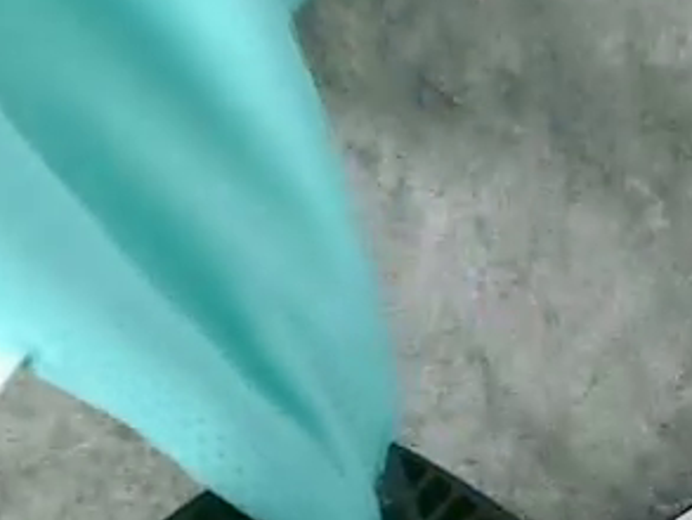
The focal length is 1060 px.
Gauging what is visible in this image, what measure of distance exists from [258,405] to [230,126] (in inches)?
1.38

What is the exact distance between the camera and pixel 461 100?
9.25 inches

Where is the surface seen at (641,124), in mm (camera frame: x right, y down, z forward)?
(67, -31, 237)

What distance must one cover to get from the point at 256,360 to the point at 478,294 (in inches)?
5.10

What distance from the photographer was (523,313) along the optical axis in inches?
9.71

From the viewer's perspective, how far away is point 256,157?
131 mm

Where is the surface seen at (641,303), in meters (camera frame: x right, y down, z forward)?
(0.070, 0.010, 0.247)

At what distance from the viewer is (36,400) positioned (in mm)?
249

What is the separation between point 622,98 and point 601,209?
1.00 inches

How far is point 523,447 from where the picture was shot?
255 mm

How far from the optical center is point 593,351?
0.819ft

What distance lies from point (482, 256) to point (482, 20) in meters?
0.053

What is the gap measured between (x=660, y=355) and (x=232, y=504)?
159 millimetres

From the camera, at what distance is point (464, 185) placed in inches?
9.42

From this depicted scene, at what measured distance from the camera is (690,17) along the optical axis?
0.232 metres

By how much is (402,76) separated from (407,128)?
0.45 inches

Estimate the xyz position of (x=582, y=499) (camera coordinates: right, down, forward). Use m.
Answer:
(0.059, 0.060, 0.259)

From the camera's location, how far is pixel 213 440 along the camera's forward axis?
114 mm
